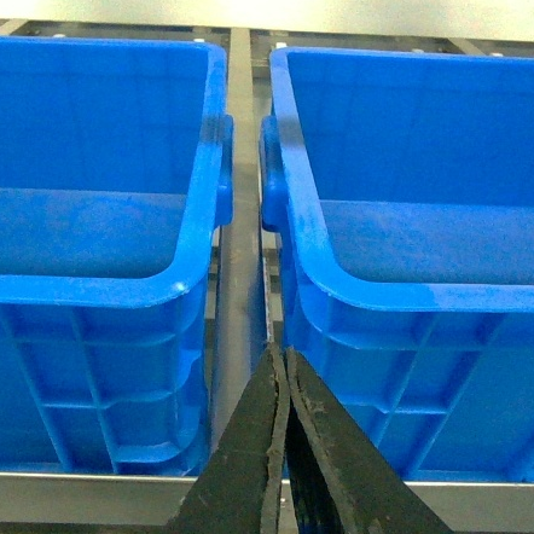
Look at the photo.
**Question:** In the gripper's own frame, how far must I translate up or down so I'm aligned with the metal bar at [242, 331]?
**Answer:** 16.2 cm down

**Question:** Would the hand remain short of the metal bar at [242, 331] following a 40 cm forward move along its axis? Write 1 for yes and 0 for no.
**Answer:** 0

